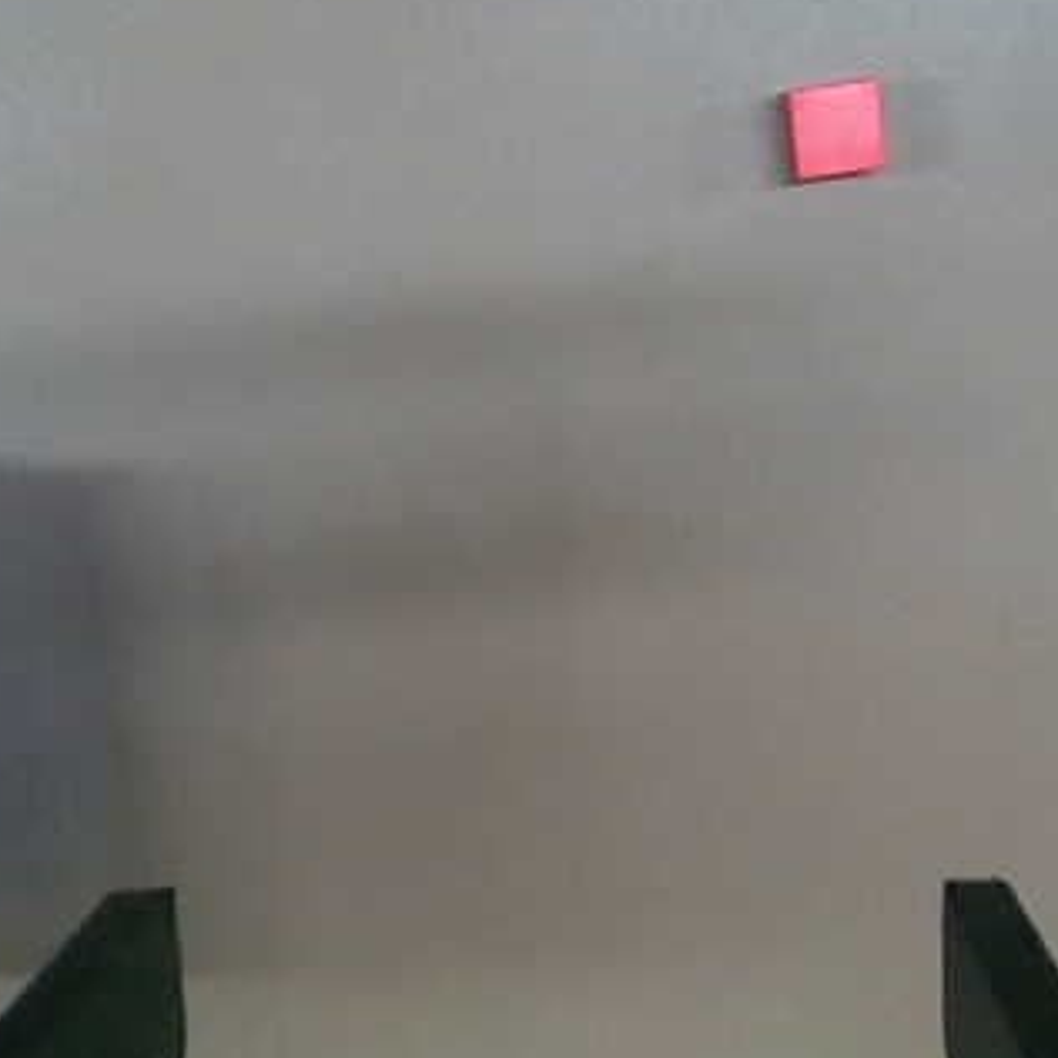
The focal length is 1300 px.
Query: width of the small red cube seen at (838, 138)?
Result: 3.5 cm
